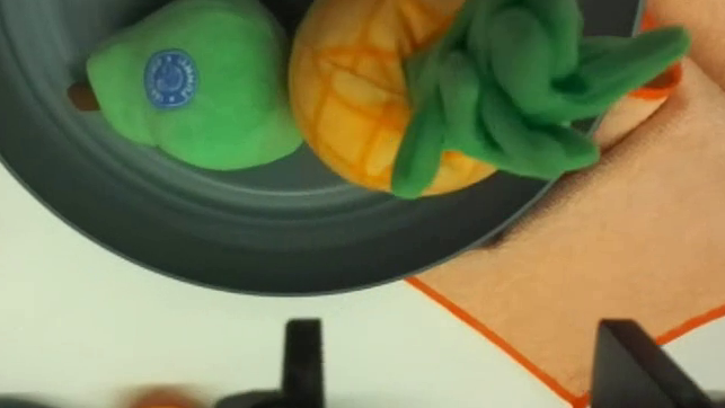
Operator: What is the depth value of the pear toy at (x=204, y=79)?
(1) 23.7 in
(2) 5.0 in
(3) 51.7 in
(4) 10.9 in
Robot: (4) 10.9 in
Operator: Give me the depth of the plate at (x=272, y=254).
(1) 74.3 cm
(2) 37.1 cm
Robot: (2) 37.1 cm
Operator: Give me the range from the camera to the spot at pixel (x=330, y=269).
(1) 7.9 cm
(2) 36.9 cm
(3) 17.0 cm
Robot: (2) 36.9 cm
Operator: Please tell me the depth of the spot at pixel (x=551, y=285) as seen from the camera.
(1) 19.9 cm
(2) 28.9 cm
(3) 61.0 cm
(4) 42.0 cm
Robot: (4) 42.0 cm
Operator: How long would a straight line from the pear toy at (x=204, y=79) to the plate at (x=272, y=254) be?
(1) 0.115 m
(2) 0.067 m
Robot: (1) 0.115 m
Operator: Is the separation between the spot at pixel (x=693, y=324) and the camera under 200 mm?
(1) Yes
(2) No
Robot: (2) No
